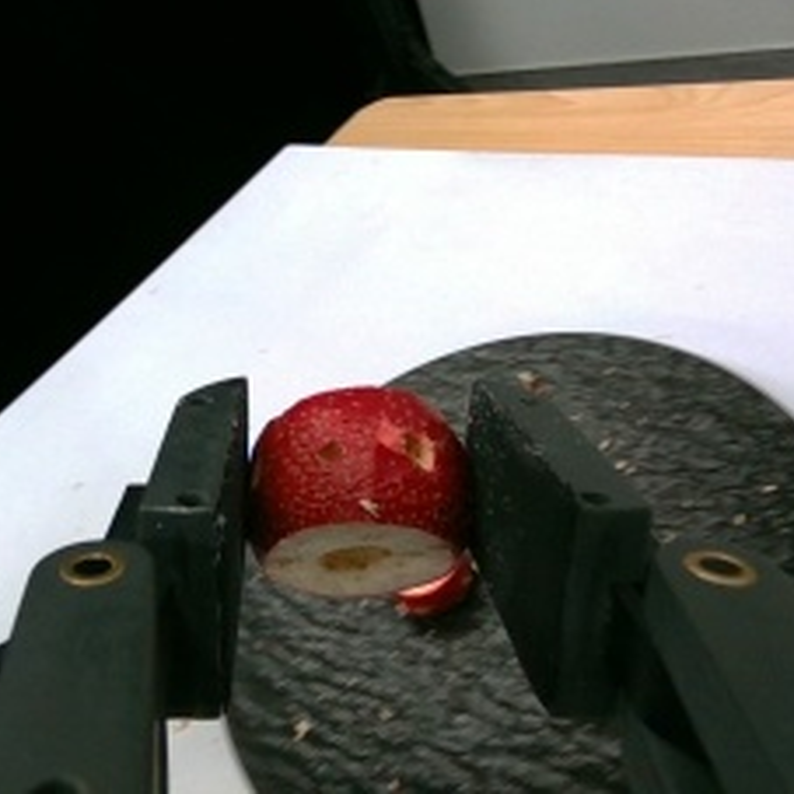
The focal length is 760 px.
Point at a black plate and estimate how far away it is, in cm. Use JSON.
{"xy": [383, 701], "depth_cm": 24.8}
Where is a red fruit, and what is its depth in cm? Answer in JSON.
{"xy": [358, 522], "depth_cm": 8.7}
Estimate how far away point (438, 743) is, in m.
0.23
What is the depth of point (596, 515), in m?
0.07
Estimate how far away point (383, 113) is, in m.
0.62
